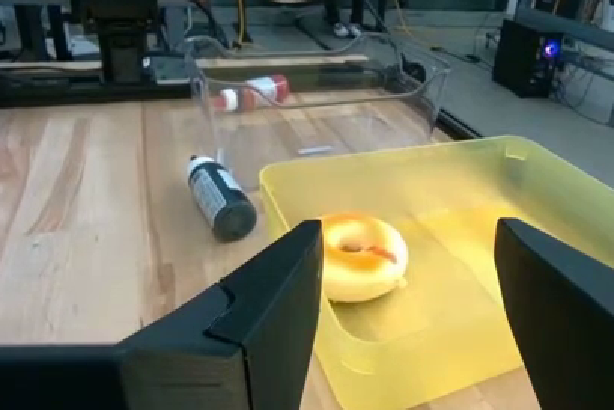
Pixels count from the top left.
Prompt: If the image were flipped horizontally, which would be further left, the small dark bottle near 220,198 or the donut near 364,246?
[a] the small dark bottle [b] the donut
Response: b

Prompt: To drag the small dark bottle near 220,198 away from the donut, should I pull it leftward in the picture?
[a] yes [b] no
Response: a

